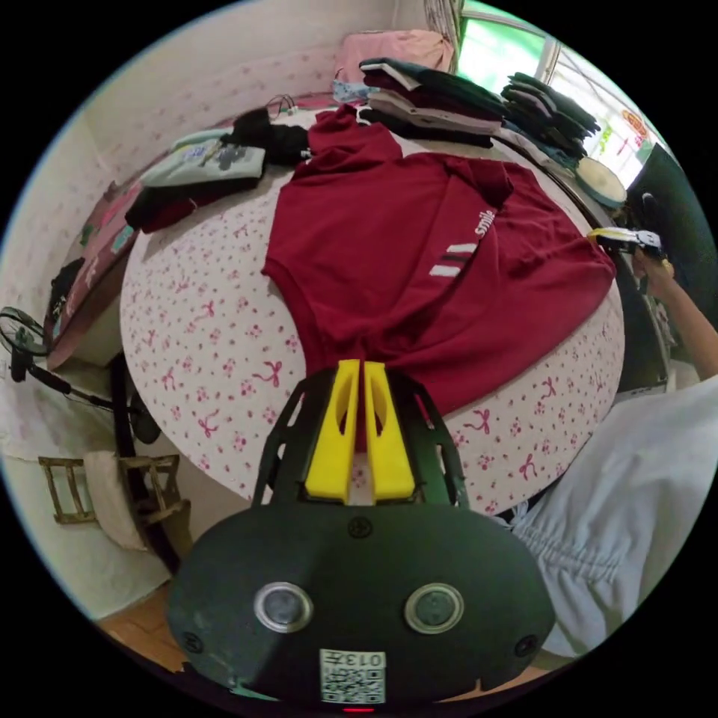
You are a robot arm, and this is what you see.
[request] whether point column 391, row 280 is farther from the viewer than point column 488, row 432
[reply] Yes
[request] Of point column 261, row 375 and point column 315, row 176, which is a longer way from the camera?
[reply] Point column 315, row 176 is farther.
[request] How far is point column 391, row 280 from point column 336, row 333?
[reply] About 0.095 m.
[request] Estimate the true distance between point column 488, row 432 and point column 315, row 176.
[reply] Around 0.477 m, point to point.
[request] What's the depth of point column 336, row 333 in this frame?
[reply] It's roughly 0.216 m from the lens.
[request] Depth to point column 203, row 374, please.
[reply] Estimated at 0.214 m.
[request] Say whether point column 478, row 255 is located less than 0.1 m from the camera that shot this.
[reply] No
